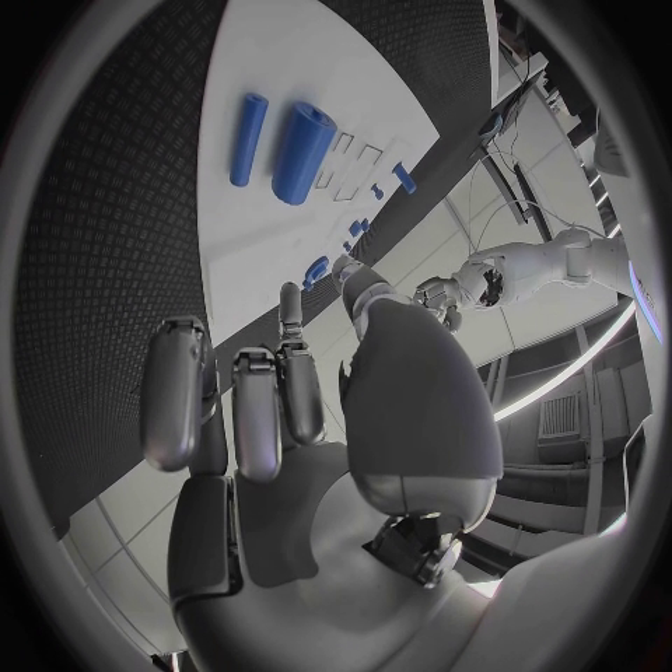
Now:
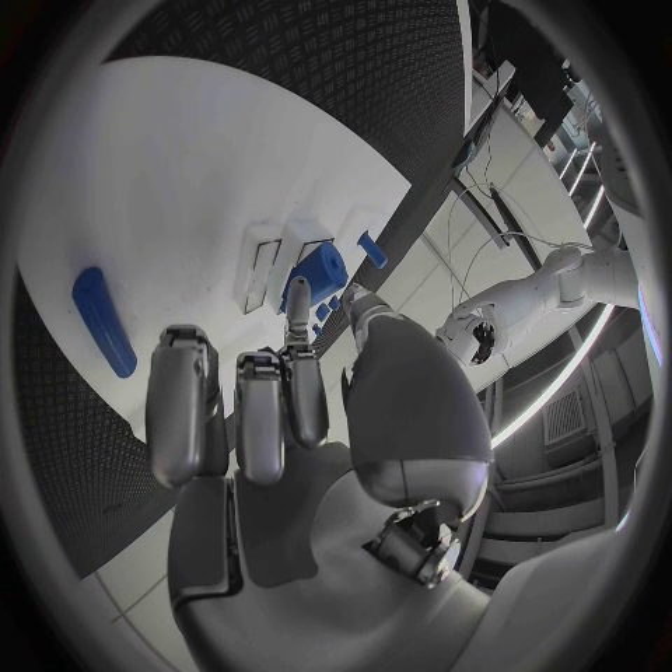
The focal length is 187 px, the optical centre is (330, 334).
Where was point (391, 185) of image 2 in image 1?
[423, 129]
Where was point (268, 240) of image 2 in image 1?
[346, 131]
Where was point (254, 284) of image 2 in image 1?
[328, 162]
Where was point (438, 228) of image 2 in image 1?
[462, 195]
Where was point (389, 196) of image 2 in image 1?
[421, 138]
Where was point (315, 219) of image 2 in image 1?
[370, 134]
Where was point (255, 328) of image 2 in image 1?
[310, 213]
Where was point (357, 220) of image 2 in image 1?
[396, 149]
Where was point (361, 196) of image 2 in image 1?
[402, 130]
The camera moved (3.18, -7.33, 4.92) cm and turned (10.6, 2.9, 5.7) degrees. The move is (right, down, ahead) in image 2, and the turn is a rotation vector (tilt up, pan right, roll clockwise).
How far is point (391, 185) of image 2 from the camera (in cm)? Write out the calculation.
Match in image 1: (423, 129)
Lens distortion: too large to triangulate
Estimated depth ≈ 20.5 cm
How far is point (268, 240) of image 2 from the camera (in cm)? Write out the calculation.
Match in image 1: (346, 131)
Lens distortion: too large to triangulate
Estimated depth ≈ 10.4 cm
